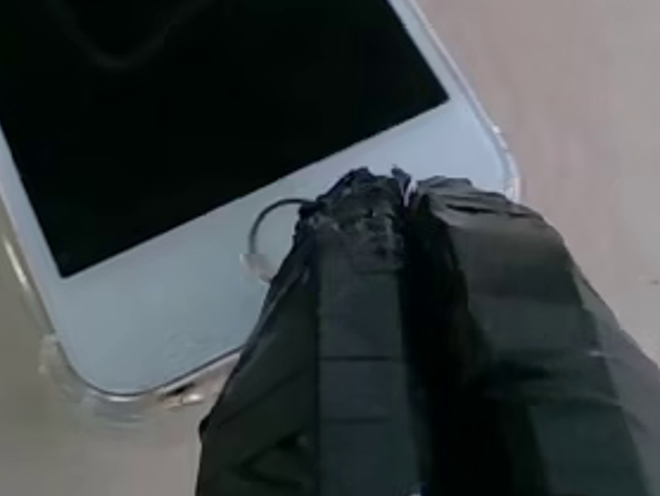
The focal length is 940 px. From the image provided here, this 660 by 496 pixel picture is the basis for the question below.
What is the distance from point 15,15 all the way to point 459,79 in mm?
59

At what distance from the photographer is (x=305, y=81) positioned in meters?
0.119

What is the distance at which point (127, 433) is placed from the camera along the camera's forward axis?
0.108 m

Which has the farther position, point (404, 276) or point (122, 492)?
point (122, 492)

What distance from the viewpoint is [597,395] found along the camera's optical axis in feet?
0.211

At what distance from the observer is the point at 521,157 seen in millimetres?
122

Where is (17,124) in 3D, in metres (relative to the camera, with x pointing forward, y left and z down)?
(0.114, 0.039, -0.015)

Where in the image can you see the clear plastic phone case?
(89, 395)

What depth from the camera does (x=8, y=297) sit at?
4.39 inches

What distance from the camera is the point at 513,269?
75 millimetres

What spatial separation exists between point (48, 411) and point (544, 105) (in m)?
0.073

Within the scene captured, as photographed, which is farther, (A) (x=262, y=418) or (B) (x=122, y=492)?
(B) (x=122, y=492)

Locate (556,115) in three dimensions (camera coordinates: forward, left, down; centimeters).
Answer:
(12.4, -3.0, -1.8)

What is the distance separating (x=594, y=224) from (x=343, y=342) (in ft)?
0.204

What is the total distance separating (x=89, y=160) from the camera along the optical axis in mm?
114

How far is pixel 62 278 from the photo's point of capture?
0.363 ft

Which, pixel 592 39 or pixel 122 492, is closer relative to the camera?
pixel 122 492
